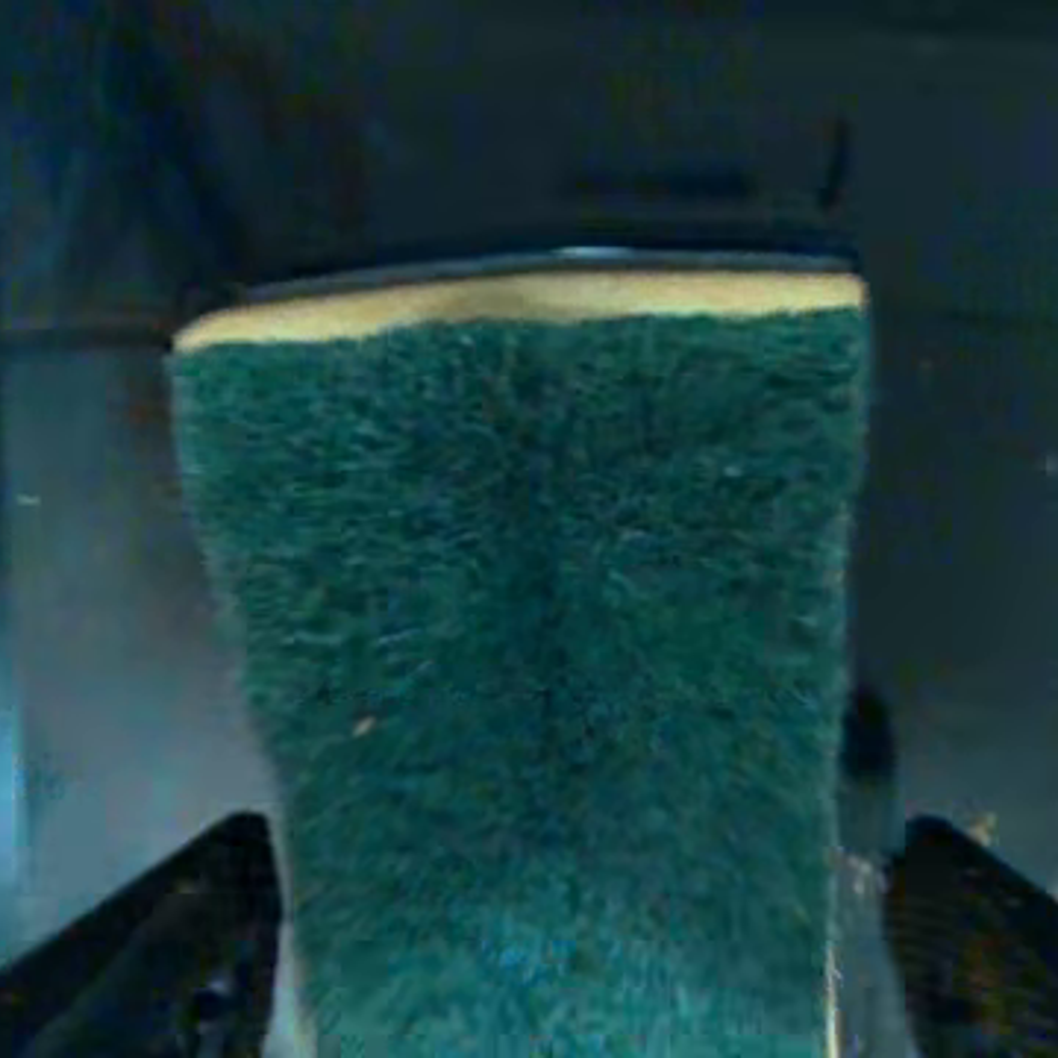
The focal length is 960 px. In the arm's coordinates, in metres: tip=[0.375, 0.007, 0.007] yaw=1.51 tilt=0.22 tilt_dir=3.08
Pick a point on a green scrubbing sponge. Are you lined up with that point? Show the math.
Green scrubbing sponge: at (530, 677)
Where the gripper would land: (575, 868)
Error right in the picture ≈ -0.004 m
Error up in the picture ≈ 0.024 m
Picture right, in the arm's axes = (cos(yaw), sin(yaw)) = (cos(1.51), sin(1.51)) = (0.061, 0.998)
Picture up, in the arm's axes = (-sin(yaw), cos(yaw)) = (-0.998, 0.061)
Move = error right * picture right + error up * picture up = -0.004 * (0.061, 0.998) + 0.024 * (-0.998, 0.061) = (-0.024, -0.003) m
Goal = tip + move = (0.375, 0.007) + (-0.024, -0.003) = (0.351, 0.004) m
Length of the move = sqrt((-0.024)^2 + (-0.003)^2) = 0.024 m
Lined up (within 0.02 m)? 0.024 >= 0.02, so no
